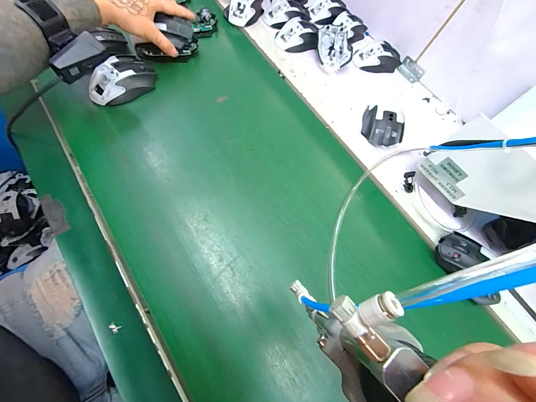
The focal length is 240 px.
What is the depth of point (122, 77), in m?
0.39
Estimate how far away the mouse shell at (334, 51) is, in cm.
52.5
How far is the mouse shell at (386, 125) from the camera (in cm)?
45.1
